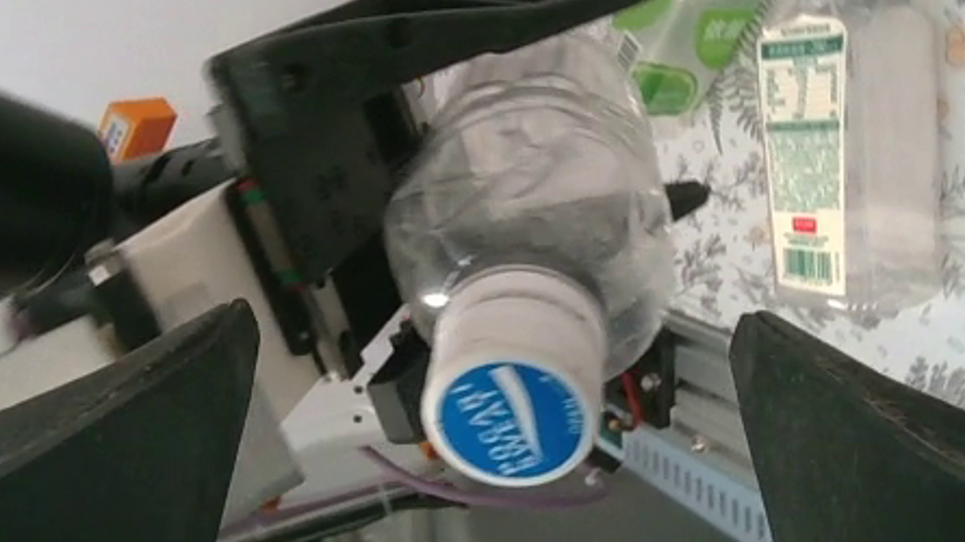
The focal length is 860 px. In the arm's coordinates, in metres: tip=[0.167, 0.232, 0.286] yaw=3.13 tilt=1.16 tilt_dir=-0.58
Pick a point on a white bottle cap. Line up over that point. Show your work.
White bottle cap: pixel (512, 389)
Going straight down, the gripper lands at: (490, 322)
Gap right in the image ≈ 0.015 m
Gap up in the image ≈ -0.003 m
Image right, in the arm's axes = (cos(yaw), sin(yaw)) = (cos(3.13), sin(3.13)) = (-1.000, 0.012)
Image up, in the arm's axes = (-sin(yaw), cos(yaw)) = (-0.012, -1.000)
Move = gap right · image right + gap up · image up = 0.015 · (-1.000, 0.012) + (-0.003) · (-0.012, -1.000) = (-0.015, 0.003) m
Goal = tip + move = (0.167, 0.232) + (-0.015, 0.003) = (0.152, 0.235) m
Distance to move = √((-0.015)² + 0.003²) = 0.015 m
Lined up to begin with (within 0.02 m)? 0.015 < 0.02, so yes
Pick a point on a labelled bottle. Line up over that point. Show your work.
Labelled bottle: pixel (846, 48)
Going straight down, the gripper lands at: (490, 322)
Gap right in the image ≈ -0.122 m (as if seen from straight overhead; perspective puts the point's pixel right of the landing spot)
Gap up in the image ≈ 0.016 m
Image right, in the arm's axes = (cos(yaw), sin(yaw)) = (cos(3.13), sin(3.13)) = (-1.000, 0.012)
Image up, in the arm's axes = (-sin(yaw), cos(yaw)) = (-0.012, -1.000)
Move = gap right · image right + gap up · image up = -0.122 · (-1.000, 0.012) + 0.016 · (-0.012, -1.000) = (0.122, -0.017) m
Goal = tip + move = (0.167, 0.232) + (0.122, -0.017) = (0.289, 0.215) m
Distance to move = √(0.122² + (-0.017)²) = 0.123 m
Lined up to begin with (within 0.02 m)? 0.123 ≥ 0.02, so no
